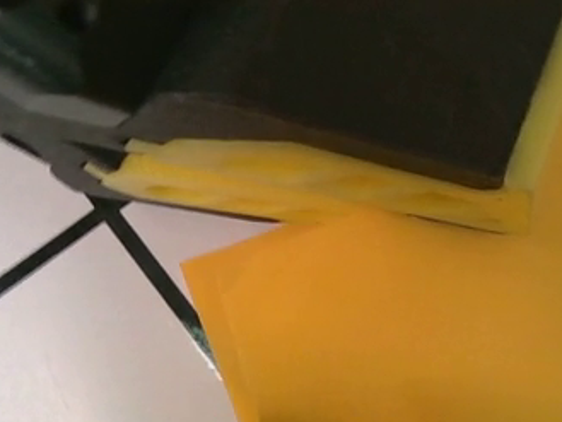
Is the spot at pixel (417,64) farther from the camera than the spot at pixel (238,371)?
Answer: No
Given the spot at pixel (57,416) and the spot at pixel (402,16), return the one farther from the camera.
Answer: spot at pixel (57,416)
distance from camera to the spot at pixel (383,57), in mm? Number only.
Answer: 60
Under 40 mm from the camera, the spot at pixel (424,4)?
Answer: No
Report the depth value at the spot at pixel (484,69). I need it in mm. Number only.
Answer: 67
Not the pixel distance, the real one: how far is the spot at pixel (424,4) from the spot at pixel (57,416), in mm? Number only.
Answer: 115
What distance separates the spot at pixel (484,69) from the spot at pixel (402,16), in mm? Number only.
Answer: 11
